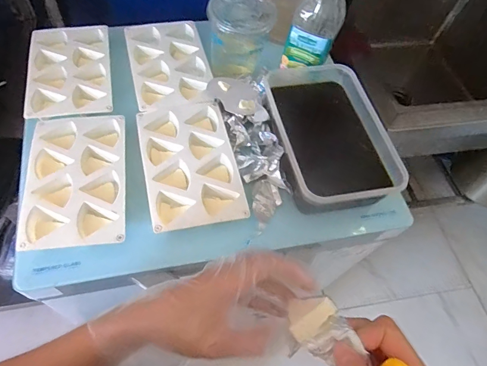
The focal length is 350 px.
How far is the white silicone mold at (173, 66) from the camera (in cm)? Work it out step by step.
Opposite edges: (162, 22), (177, 105)
Actual size ≈ 16.1 cm
Size in pixels = sqrt((177 - 162)^2 + (105 - 22)^2) = 84 px
Distance from the camera = focal length * actual size / size in pixels = 350 * 16.1 / 84 = 67.1 cm
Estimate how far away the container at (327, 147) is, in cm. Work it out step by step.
Opposite edges: (305, 67), (358, 206)
Actual size ≈ 24.7 cm
Size in pixels = sqrt((358 - 305)^2 + (206 - 67)^2) = 149 px
Distance from the camera = focal length * actual size / size in pixels = 350 * 24.7 / 149 = 58.0 cm
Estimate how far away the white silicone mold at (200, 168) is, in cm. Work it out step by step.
Opposite edges: (180, 105), (201, 225)
Actual size ≈ 19.5 cm
Size in pixels = sqrt((201 - 180)^2 + (225 - 105)^2) = 122 px
Distance from the camera = focal length * actual size / size in pixels = 350 * 19.5 / 122 = 55.9 cm
